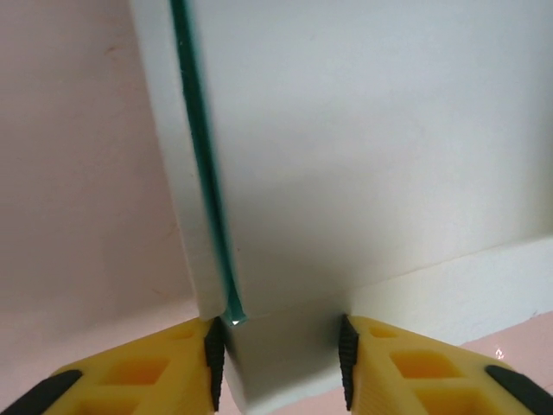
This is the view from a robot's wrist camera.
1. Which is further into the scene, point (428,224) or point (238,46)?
point (428,224)
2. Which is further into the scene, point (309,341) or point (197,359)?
point (309,341)
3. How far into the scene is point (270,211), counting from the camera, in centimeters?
8.7
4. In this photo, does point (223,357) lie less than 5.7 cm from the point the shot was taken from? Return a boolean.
false
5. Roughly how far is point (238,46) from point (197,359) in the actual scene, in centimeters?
6.9
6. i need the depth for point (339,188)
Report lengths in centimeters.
9.2
